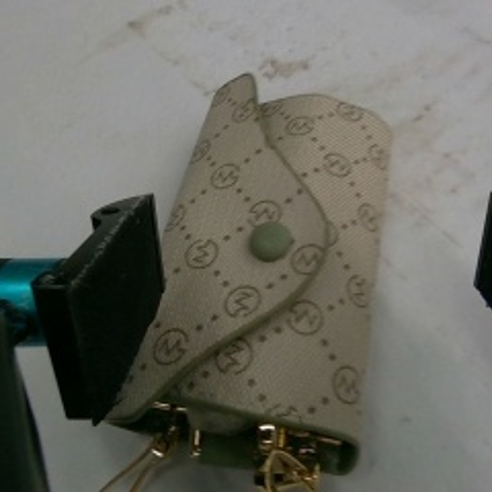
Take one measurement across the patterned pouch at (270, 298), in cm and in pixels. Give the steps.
Actual size ≈ 10.9 cm
Endpoints: (224, 463), (328, 96)
Size in pixels = sqrt((328 - 224)^2 + (463 - 96)^2) = 381 px
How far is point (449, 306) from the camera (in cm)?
13.5
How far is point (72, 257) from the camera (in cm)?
7.7
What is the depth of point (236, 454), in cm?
10.5
